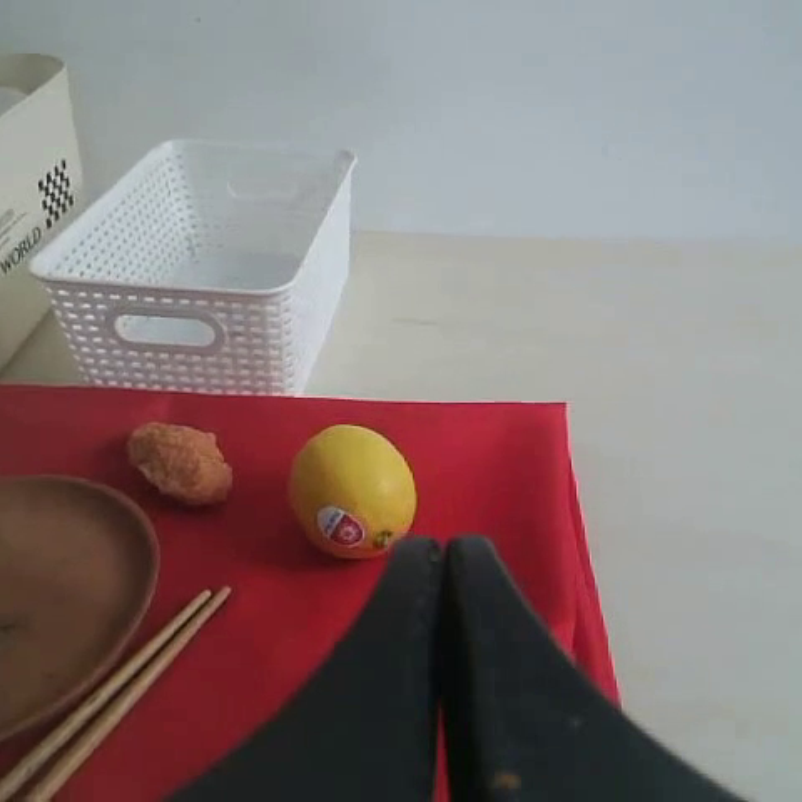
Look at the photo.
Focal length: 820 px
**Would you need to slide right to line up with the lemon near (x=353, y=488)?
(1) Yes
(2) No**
2

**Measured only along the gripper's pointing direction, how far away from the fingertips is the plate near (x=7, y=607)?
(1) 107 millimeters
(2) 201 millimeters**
2

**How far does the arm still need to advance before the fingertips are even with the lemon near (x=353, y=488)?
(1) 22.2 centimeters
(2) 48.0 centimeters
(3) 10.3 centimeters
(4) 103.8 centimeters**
1

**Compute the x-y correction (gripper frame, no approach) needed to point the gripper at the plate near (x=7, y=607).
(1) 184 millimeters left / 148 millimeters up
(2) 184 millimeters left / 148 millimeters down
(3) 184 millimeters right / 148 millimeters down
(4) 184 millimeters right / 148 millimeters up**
2

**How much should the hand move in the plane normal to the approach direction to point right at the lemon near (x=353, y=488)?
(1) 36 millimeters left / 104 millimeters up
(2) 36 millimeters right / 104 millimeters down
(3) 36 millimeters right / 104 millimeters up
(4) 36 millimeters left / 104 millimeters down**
4

